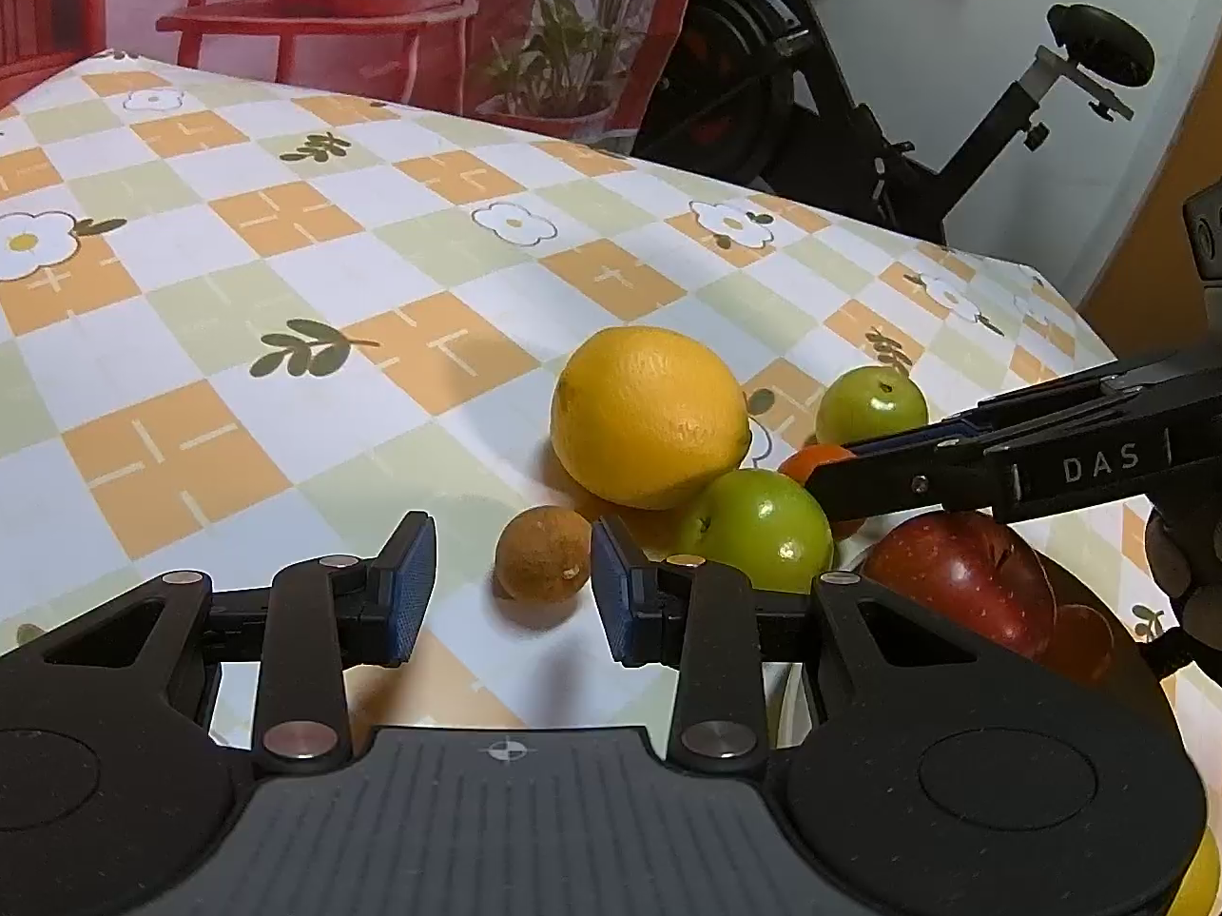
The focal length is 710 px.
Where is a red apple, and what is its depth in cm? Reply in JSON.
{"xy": [957, 582], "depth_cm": 15.3}
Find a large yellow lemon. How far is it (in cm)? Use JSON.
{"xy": [647, 418], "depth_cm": 20.1}
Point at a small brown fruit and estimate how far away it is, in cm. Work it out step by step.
Pixel: (544, 558)
Opposite edges: (536, 606), (549, 506)
Span in the image = √((549 - 536)² + (606 - 506)²) = 101 px
Physical span ≈ 2.7 cm
Distance = focal length × physical span / span in the image = 710 × 2.7 / 101 = 19.0 cm
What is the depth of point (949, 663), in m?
0.07
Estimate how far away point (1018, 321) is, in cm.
45.5
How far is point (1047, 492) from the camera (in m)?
0.14
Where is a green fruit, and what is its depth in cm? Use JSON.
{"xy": [760, 526], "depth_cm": 18.3}
